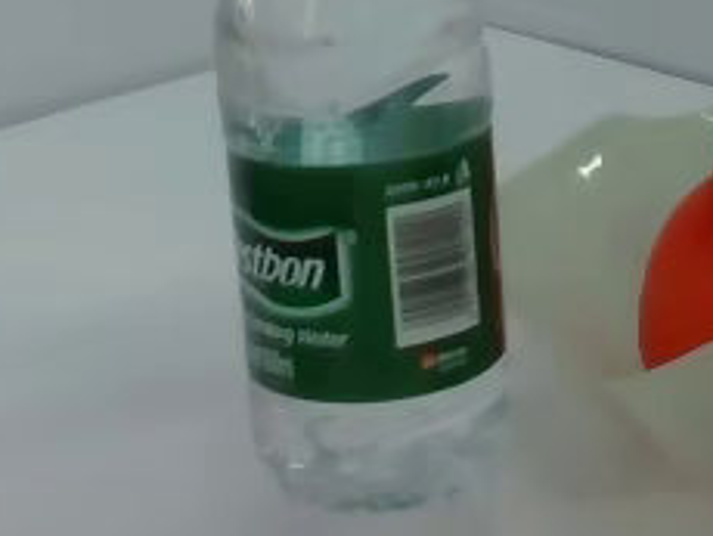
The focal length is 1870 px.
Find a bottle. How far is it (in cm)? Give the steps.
Pixel: (351, 54)
Edges: (229, 138), (488, 118)
Apparent size = sqrt((488 - 229)**2 + (138 - 118)**2) = 260 px
Real size ~ 6.1 cm
Depth = focal length * real size / apparent size = 1870 * 6.1 / 260 = 43.9 cm
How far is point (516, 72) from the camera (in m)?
0.89
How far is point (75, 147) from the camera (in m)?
0.88
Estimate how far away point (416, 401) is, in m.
0.44
